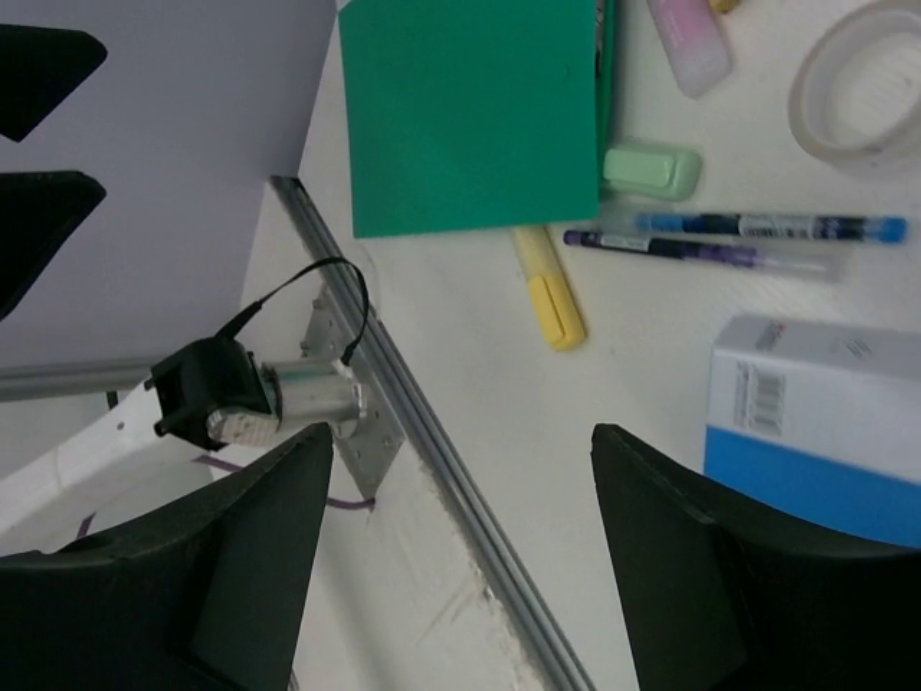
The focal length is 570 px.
To set a sponge in the same half of the image as the tape roll, should the robot put it in the right or left half? right
Is a rightward sweep from the image centre the one that risks meeting the tape roll? yes
